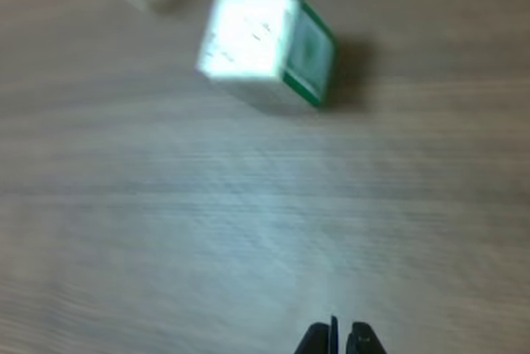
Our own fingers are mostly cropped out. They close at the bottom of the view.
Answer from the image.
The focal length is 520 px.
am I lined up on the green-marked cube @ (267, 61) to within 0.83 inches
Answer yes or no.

No

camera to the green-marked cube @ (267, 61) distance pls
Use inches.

Its depth is about 6.3 inches.

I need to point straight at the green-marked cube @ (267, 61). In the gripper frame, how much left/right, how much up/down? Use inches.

The gripper should go 0.9 inches to the left and 1.3 inches up.

